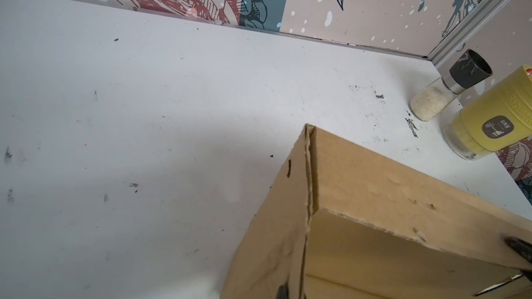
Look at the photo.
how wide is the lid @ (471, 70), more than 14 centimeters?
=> no
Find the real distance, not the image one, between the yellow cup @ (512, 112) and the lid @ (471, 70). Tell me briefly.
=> Roughly 10.3 centimeters.
